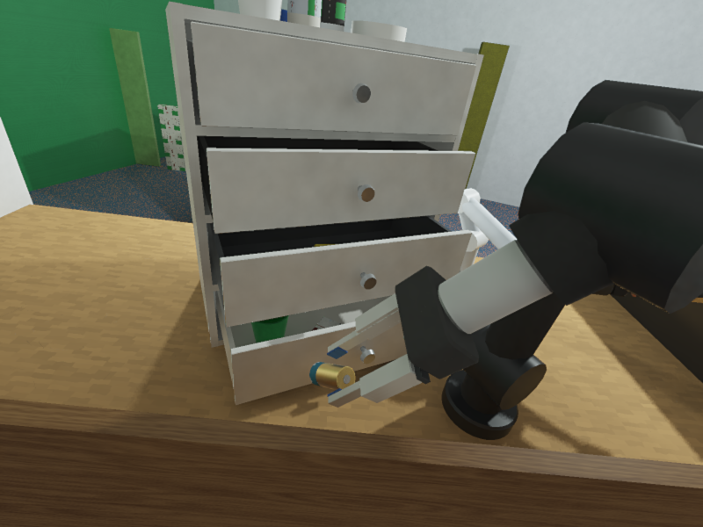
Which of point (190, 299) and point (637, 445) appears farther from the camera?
point (190, 299)

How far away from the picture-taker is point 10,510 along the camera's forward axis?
32.4 centimetres

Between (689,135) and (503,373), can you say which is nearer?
(689,135)

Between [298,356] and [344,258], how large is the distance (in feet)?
0.589

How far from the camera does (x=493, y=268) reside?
27.2 cm

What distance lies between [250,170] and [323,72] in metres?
0.182

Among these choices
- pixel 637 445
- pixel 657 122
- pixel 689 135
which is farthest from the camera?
pixel 637 445

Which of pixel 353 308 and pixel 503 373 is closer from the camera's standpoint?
pixel 503 373

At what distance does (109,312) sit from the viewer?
0.740 meters

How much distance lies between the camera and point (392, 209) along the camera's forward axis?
61.4cm

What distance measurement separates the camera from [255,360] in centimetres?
53.7

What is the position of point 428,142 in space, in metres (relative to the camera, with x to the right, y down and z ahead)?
(0.167, -0.263, 0.752)

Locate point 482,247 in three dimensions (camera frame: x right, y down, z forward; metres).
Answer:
(1.054, -0.130, 2.773)

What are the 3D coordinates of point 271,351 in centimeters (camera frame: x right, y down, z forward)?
(-12.5, 13.9, 54.2)

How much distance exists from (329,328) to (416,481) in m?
0.320

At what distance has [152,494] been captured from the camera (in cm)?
30.3

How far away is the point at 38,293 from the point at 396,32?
0.912 metres

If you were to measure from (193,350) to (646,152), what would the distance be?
2.353ft

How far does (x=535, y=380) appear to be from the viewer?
0.553 meters

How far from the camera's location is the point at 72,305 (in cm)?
74.4

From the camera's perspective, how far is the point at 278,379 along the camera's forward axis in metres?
0.581

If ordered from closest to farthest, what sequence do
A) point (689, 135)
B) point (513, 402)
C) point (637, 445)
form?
1. point (689, 135)
2. point (513, 402)
3. point (637, 445)

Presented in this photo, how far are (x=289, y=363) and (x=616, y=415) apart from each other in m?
0.634
